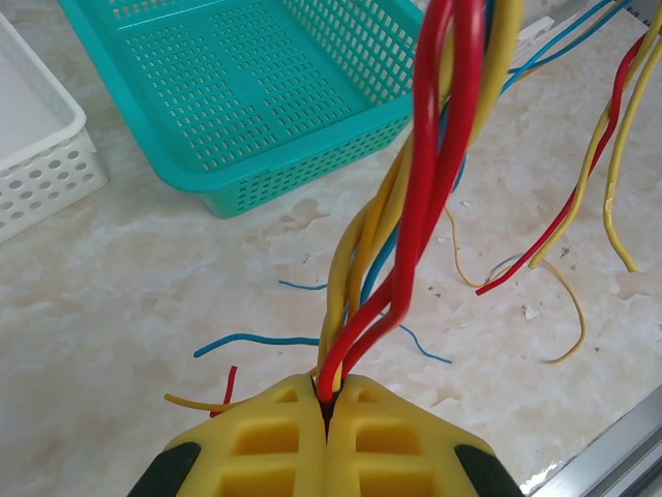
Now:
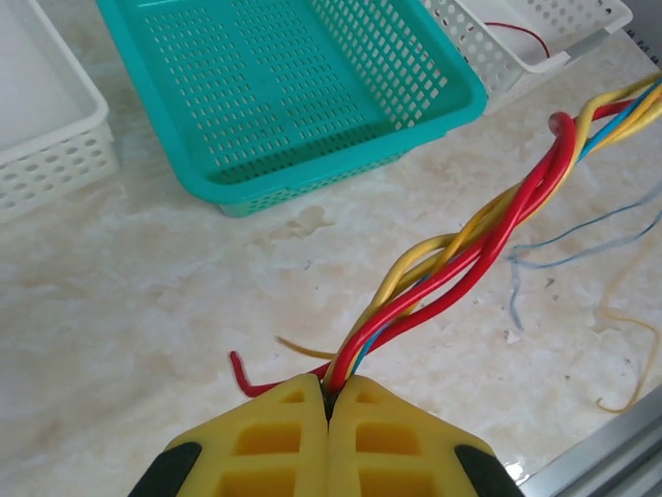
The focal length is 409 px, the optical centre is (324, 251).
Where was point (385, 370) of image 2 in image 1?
[397, 357]
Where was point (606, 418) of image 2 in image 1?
[646, 390]
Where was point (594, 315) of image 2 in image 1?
[617, 281]
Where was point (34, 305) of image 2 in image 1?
[29, 324]
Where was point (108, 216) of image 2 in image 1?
[99, 230]
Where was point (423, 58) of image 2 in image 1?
[401, 37]
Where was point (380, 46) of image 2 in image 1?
[357, 34]
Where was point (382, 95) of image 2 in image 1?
[365, 83]
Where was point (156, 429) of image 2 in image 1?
[159, 440]
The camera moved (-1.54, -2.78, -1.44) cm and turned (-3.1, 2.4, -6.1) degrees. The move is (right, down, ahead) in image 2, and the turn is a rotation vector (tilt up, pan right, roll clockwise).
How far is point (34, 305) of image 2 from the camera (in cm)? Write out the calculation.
Match in image 1: (29, 324)
Lens distortion: small
With the camera's turn undone = (29, 324) rotated by (3.1, -2.4, 6.1) degrees = (-1, 270)
Disparity in x = -1 - 34 = -35 px
Pixels from centre = -1 - 324 = -325 px
Depth = (focal length × move right - pixels from centre × move ahead) / disparity = (409 × (-1.54) - (-325) × (-1.44)) / (-35) = (-629.86 - 468) / (-35) = -1097.86 / (-35) = 31.4 cm
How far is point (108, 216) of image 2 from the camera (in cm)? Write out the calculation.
Match in image 1: (99, 230)
Lens distortion: small
With the camera's turn undone = (99, 230) rotated by (3.1, -2.4, 6.1) degrees = (80, 181)
Disparity in y = 181 - 216 = -35 px
Pixels from centre = 181 - 251 = -70 px
Depth = (focal length × move down - pixels from centre × move ahead) / disparity = (409 × (-2.78) - (-70) × (-1.44)) / (-35) = (-1137.02 - 100.8) / (-35) = -1237.82 / (-35) = 35.4 cm
